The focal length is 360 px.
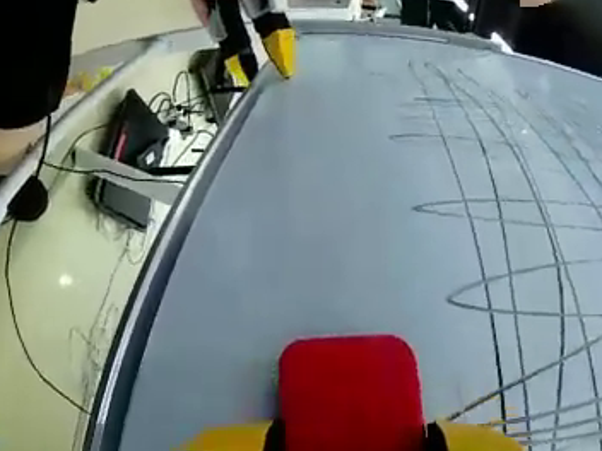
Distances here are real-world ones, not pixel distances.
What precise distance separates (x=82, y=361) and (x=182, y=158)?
3.223 feet

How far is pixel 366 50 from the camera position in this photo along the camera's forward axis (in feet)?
1.334

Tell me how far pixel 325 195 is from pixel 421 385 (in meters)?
0.122

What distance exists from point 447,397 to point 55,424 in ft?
3.858

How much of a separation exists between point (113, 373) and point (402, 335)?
0.132 metres

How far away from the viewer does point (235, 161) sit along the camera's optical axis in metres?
0.245

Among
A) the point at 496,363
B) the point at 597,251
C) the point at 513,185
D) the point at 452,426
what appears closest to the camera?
the point at 452,426

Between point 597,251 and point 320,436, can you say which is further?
point 597,251

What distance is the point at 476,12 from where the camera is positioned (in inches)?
140.97

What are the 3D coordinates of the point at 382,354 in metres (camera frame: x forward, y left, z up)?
(0.113, -0.027, -0.043)

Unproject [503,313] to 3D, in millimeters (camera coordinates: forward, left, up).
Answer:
(148, -95, -40)

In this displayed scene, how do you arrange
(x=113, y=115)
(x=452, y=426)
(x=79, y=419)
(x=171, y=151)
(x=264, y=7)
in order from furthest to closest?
(x=171, y=151) > (x=113, y=115) > (x=79, y=419) > (x=264, y=7) > (x=452, y=426)

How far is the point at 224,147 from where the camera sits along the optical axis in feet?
0.841

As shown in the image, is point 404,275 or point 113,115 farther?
point 113,115

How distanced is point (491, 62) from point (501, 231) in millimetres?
334

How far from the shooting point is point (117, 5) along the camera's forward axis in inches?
37.58

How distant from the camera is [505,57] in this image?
1.383ft

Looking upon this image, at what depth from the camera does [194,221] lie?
207mm

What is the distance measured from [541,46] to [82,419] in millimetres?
4216

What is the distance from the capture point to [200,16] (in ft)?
1.067

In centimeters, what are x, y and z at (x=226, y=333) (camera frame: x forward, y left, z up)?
(15.4, 3.4, -4.7)

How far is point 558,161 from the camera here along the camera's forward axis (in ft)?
0.766

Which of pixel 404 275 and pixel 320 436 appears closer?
pixel 320 436
